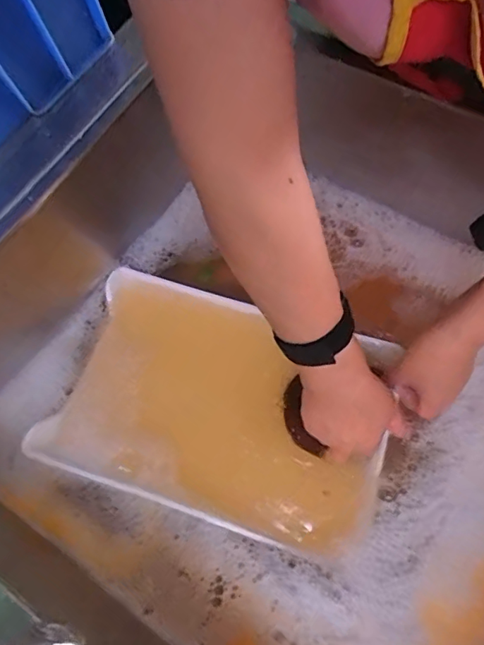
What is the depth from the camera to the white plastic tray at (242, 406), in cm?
52.9
